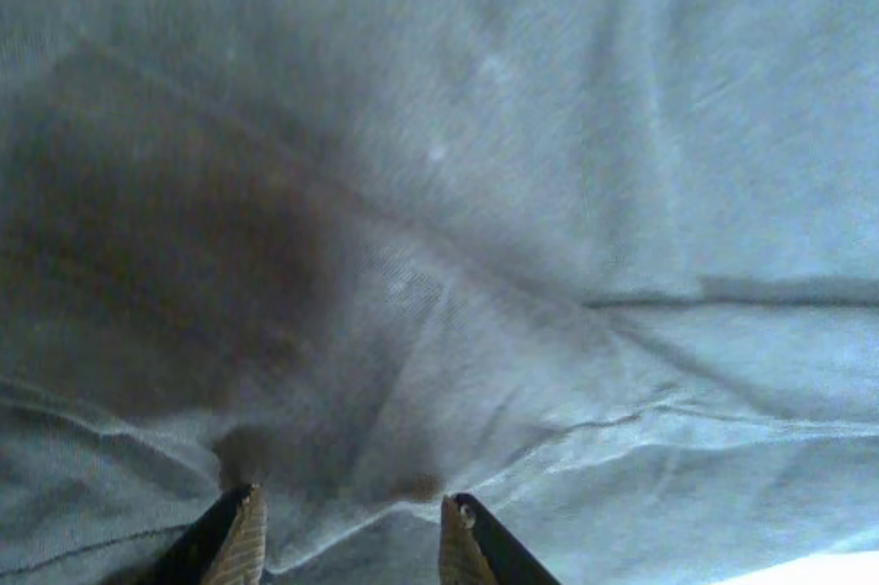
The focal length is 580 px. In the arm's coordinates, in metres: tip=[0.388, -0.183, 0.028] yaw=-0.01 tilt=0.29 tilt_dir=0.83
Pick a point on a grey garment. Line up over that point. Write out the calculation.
Grey garment: at (376, 249)
Where the gripper would land: (322, 425)
Gap right in the picture ≈ 0.012 m
Gap up in the picture ≈ 0.039 m
Picture right, in the arm's axes = (cos(yaw), sin(yaw)) = (cos(-0.01), sin(-0.01)) = (1.000, -0.010)
Picture up, in the arm's axes = (-sin(yaw), cos(yaw)) = (0.010, 1.000)
Move = gap right × picture right + gap up × picture up = 0.012 × (1.000, -0.010) + 0.039 × (0.010, 1.000) = (0.012, 0.039) m
New position = tip + move = (0.388, -0.183) + (0.012, 0.039) = (0.400, -0.144) m
Distance to move = √(0.012² + 0.039²) = 0.041 m
Already lined up (within 0.02 m)? 0.041 ≥ 0.02, so no
